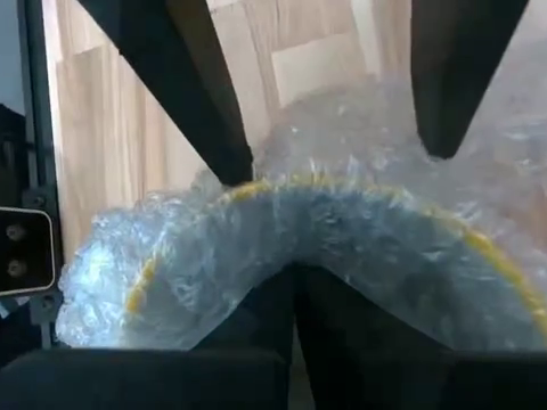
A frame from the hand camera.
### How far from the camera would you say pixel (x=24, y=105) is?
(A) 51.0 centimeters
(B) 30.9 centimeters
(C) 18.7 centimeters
C

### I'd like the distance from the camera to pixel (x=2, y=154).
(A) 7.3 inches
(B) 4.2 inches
A

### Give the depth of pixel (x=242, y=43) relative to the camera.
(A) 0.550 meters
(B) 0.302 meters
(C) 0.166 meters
C

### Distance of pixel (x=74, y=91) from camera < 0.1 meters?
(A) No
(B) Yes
A

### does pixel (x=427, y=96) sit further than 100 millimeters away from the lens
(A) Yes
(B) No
B

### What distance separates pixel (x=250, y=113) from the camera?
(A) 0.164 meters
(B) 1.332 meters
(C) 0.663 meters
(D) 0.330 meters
A

